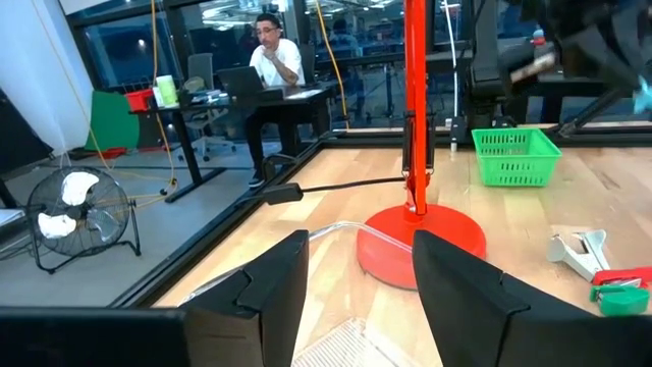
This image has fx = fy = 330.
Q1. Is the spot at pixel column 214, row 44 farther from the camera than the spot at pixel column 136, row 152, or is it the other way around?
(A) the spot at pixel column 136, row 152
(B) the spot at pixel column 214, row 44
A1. (A) the spot at pixel column 136, row 152

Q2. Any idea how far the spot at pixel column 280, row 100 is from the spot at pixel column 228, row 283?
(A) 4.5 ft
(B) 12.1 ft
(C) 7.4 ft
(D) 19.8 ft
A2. (C) 7.4 ft

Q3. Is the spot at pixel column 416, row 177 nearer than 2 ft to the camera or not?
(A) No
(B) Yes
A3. (B) Yes

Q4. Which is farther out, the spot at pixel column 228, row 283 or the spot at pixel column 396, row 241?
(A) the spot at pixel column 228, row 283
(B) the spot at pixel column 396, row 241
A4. (B) the spot at pixel column 396, row 241

